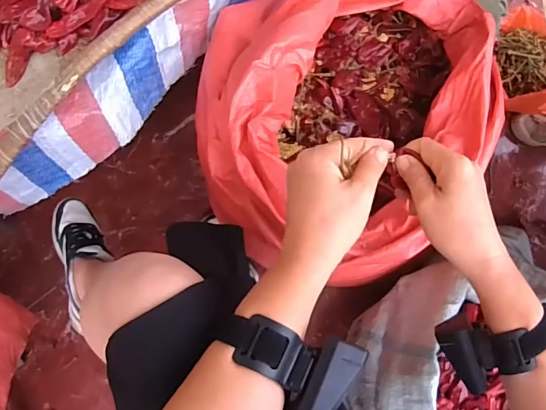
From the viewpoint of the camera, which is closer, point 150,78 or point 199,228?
point 199,228

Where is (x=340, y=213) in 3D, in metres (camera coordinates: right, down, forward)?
(0.048, 0.006, 0.317)

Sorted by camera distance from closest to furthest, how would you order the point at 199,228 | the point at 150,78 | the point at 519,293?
the point at 519,293
the point at 199,228
the point at 150,78

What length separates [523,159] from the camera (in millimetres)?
1079

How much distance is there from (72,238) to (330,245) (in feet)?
1.72

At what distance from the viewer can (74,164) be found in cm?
59.3

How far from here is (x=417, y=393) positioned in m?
0.64

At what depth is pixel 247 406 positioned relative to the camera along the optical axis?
262 millimetres

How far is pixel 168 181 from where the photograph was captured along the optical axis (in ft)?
3.23

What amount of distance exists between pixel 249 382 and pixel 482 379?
20.1 cm

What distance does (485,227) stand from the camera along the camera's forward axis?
310 mm

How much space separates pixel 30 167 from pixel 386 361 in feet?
2.06

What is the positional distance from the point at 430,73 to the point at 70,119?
56.7 cm

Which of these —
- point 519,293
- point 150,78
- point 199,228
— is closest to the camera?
point 519,293

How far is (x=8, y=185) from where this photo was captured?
57.5cm

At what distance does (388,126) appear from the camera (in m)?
0.63

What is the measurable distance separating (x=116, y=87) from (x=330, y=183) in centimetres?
36.8

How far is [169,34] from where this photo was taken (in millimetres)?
584

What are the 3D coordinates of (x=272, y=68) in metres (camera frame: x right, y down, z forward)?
(-0.003, -0.148, 0.475)

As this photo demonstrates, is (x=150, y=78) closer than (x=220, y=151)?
No

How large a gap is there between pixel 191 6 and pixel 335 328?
2.319 ft

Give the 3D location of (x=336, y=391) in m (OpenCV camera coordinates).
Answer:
(0.040, 0.124, 0.278)

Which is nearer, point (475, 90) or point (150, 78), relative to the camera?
point (475, 90)
